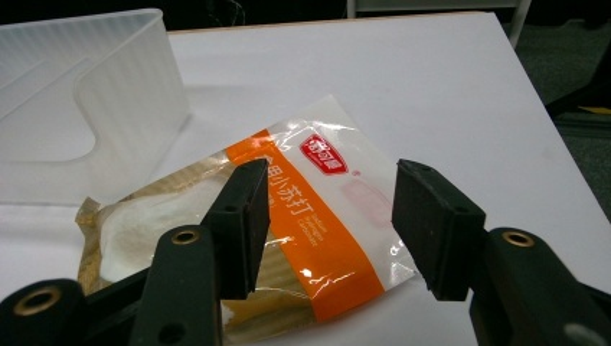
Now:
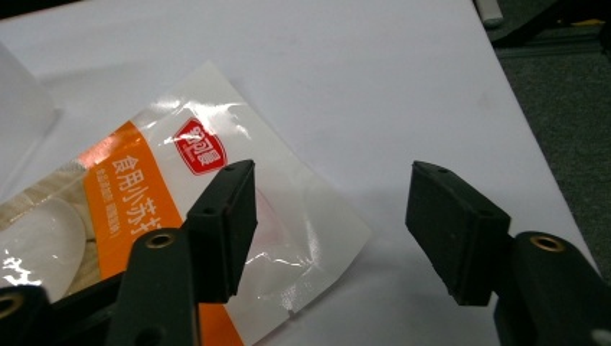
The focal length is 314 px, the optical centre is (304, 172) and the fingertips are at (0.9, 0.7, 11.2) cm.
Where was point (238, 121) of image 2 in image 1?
[353, 141]
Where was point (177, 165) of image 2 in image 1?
[308, 166]
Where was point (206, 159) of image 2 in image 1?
[331, 165]
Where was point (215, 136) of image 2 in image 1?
[335, 149]
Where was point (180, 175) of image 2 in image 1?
[313, 173]
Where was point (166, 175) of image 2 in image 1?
[302, 171]
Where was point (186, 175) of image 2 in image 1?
[318, 173]
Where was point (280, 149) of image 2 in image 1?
[387, 166]
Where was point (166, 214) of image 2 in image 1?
[310, 197]
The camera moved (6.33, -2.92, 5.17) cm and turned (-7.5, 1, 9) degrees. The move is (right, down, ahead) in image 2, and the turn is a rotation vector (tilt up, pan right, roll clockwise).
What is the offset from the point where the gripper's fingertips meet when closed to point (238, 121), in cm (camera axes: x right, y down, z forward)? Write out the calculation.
In image 1: (353, 141)
Lens distortion: small
With the camera's turn undone = (353, 141) rotated by (7.5, -1, -9) degrees = (340, 92)
Disparity in x = 340 - 238 = 102 px
Pixels from centre = 340 - 304 = 36 px
Depth = (focal length * move right - pixels from centre * move ahead) / disparity = (314 * 6.33 - 36 * 5.17) / 102 = (1987.62 - 186.12) / 102 = 1801.5 / 102 = 17.7 cm
Right of the camera = (x - centre x) * depth / focal length = (238 - 304) * 17.7 / 314 = -3.7 cm
Down from the camera = (y - centre y) * depth / focal length = (121 - 172) * 17.7 / 314 = -2.9 cm
Offset = (right, down, depth) - fingertips = (-3.7, -2.9, 17.7) - (0.9, 0.7, 11.2) = (-4.6, -3.6, 6.5) cm
Would closing now pinch that exact spot? no
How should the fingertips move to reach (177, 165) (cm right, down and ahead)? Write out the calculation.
In image 1: (308, 166)
Lens distortion: small
With the camera's turn undone = (308, 166) rotated by (7.5, -1, -9) degrees = (298, 125)
Disparity in x = 298 - 177 = 121 px
Pixels from centre = 298 - 304 = -6 px
Depth = (focal length * move right - pixels from centre * move ahead) / disparity = (314 * 6.33 - (-6) * 5.17) / 121 = (1987.62 - (-31.02)) / 121 = 2018.64 / 121 = 16.7 cm
Right of the camera = (x - centre x) * depth / focal length = (177 - 304) * 16.7 / 314 = -6.8 cm
Down from the camera = (y - centre y) * depth / focal length = (165 - 172) * 16.7 / 314 = -0.4 cm
Offset = (right, down, depth) - fingertips = (-6.8, -0.4, 16.7) - (0.9, 0.7, 11.2) = (-7.7, -1.1, 5.5) cm
Would closing now pinch that exact spot? no
